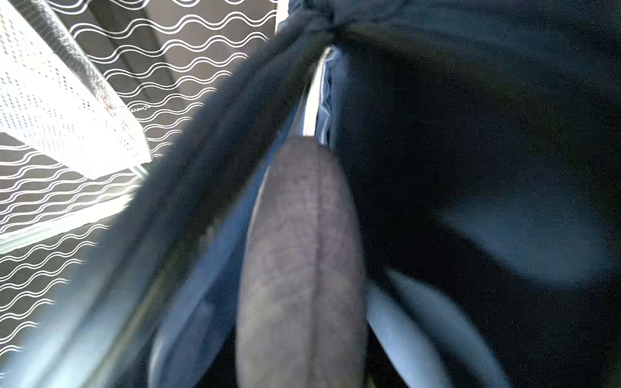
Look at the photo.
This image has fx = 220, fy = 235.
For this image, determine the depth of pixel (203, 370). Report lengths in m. 0.09 m
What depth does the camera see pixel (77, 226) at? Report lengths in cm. 72 cm
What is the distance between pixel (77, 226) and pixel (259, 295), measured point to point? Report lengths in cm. 99 cm
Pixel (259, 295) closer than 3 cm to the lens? no
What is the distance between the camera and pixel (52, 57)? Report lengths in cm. 25 cm
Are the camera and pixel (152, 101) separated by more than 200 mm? yes
